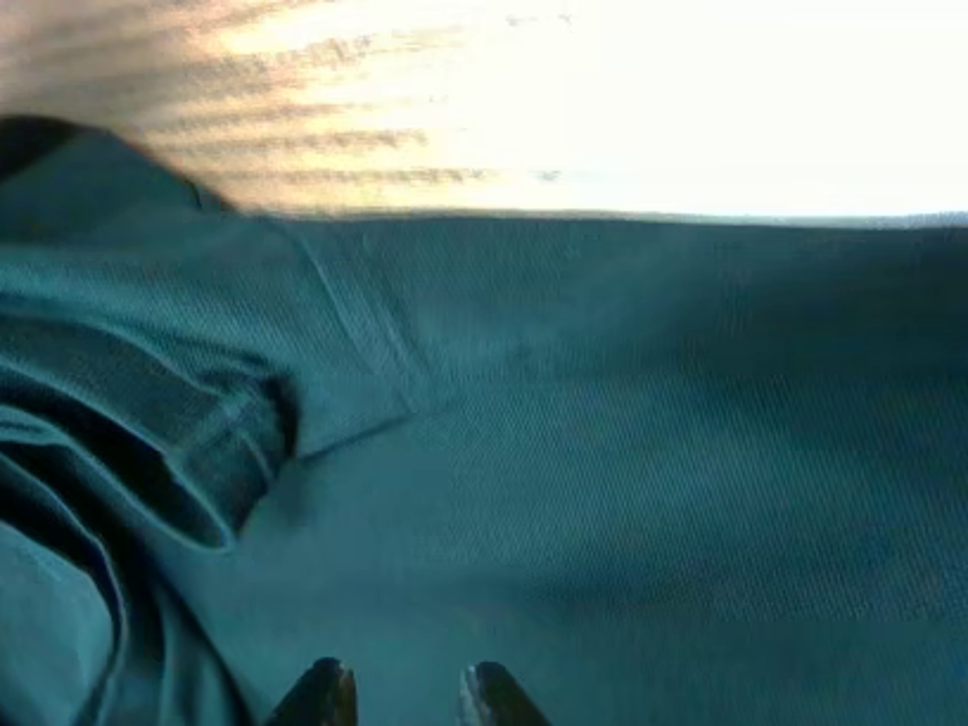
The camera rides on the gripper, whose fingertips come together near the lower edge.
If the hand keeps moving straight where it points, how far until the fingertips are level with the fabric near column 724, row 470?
50 millimetres.

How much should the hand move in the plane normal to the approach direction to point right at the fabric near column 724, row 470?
Right 57 millimetres, then up 6 millimetres.

